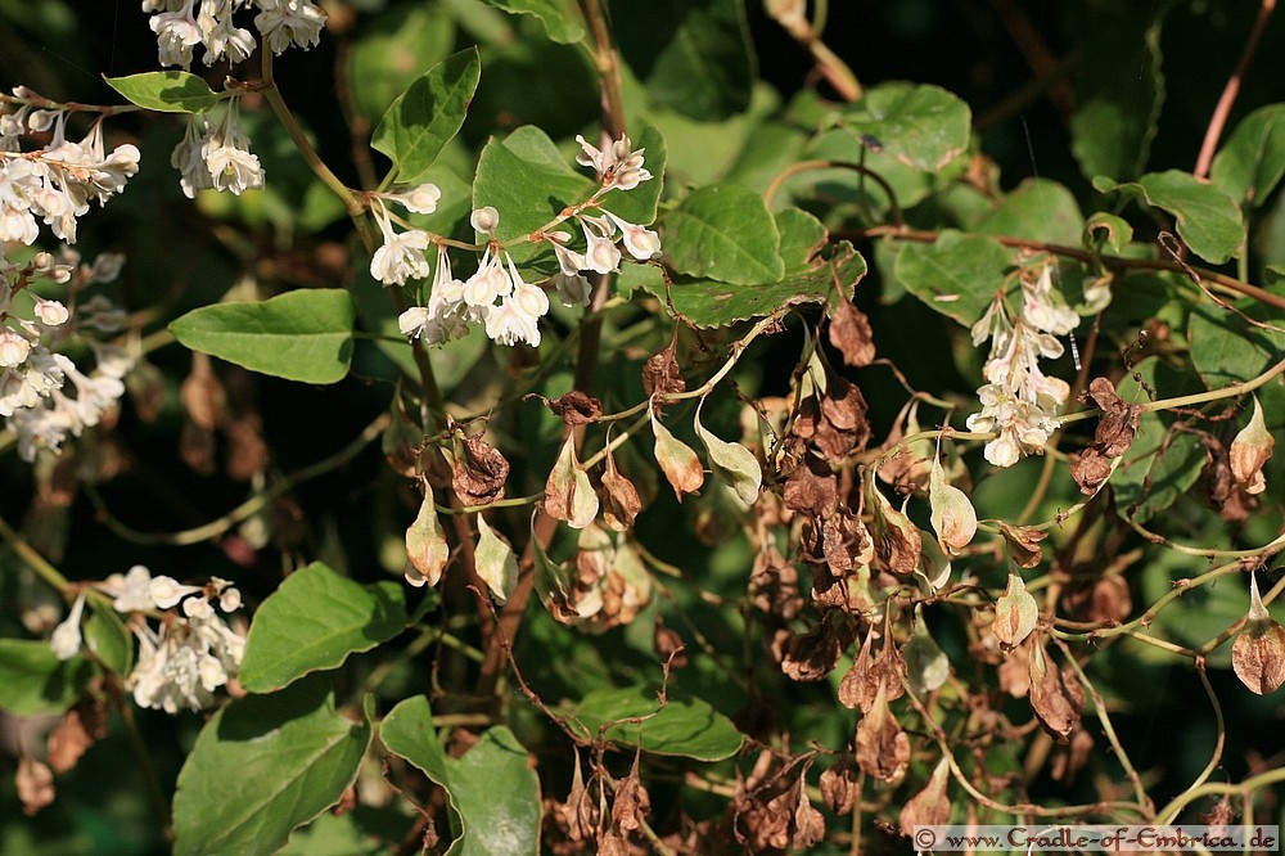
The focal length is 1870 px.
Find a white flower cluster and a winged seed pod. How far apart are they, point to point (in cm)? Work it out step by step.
White flower cluster: at (499, 267), depth: about 13.8 cm
Winged seed pod: at (731, 462), depth: about 14.5 cm
Difference across the image: about 2.3 cm
Depth difference = 14.5 - 13.8 = 0.7 cm
Straight-line distance = sqrt(difference across the image^2 + depth difference^2) = sqrt(2.3^2 + 0.7^2) = 2.4 cm
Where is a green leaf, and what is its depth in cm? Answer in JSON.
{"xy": [765, 294], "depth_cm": 14.7}
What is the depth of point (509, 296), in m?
0.139
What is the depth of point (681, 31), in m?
0.190
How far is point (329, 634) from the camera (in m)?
0.164
